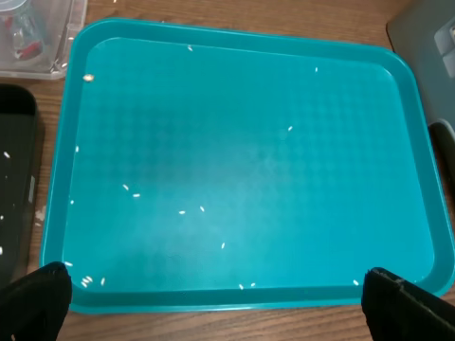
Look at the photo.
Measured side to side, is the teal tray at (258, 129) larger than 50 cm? No.
